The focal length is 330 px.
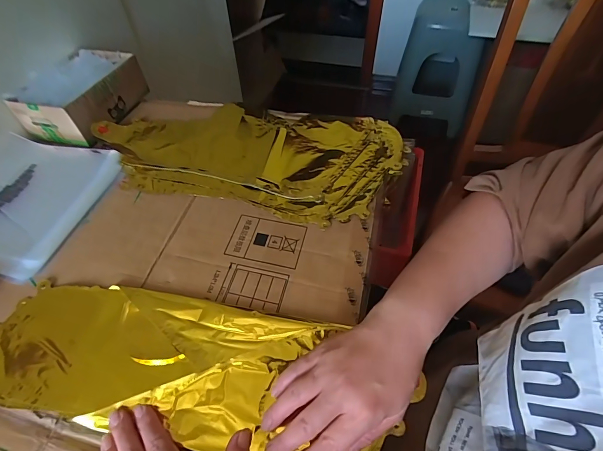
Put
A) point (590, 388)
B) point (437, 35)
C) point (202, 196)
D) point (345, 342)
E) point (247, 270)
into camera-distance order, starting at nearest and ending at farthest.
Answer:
1. point (590, 388)
2. point (345, 342)
3. point (247, 270)
4. point (202, 196)
5. point (437, 35)

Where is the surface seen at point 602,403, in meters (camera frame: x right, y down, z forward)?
(0.166, 0.099, 0.187)

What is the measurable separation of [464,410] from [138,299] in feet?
1.152

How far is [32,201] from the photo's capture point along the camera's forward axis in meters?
0.460

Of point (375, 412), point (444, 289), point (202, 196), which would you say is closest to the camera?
point (375, 412)

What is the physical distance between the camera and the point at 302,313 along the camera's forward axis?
35.4 centimetres

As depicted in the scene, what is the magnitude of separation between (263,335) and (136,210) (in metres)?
0.258

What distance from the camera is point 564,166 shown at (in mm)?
289

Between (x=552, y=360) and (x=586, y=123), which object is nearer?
(x=552, y=360)

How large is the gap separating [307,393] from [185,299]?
6.70 inches

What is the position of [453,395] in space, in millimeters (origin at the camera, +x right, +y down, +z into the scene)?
(168, 189, 367)

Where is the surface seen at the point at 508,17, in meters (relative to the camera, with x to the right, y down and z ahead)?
(0.495, -0.498, 0.839)

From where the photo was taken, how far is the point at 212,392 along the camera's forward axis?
0.980 feet

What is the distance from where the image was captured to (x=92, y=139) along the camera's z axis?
0.534 m

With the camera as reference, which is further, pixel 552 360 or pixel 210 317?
pixel 210 317

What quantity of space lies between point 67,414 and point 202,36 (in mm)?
1319

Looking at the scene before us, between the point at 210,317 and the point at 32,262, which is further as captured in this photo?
the point at 32,262

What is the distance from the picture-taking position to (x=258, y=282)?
1.237 ft

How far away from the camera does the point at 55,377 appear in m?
0.309

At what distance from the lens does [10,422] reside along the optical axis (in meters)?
0.288

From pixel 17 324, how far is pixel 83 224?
0.461 feet

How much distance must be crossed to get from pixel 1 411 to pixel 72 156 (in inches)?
14.55

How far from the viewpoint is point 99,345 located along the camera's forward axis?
12.87 inches
